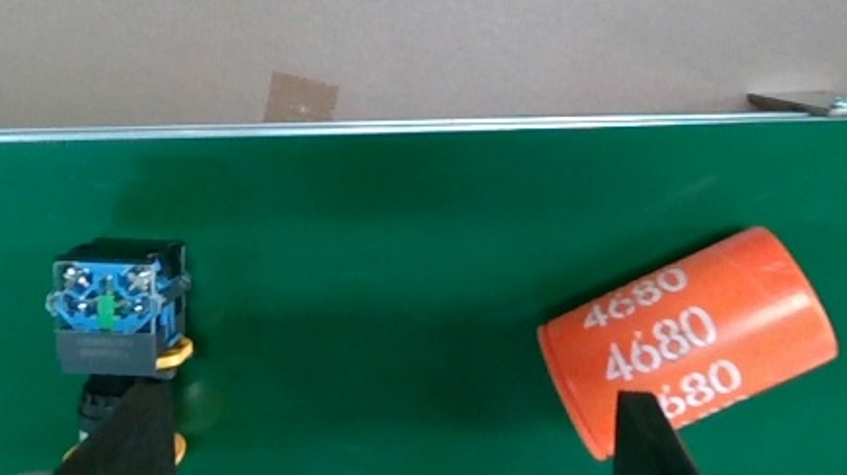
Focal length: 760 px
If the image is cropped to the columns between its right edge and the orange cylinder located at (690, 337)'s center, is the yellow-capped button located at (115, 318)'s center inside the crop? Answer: No
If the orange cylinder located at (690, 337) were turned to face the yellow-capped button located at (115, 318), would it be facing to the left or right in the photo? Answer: Left
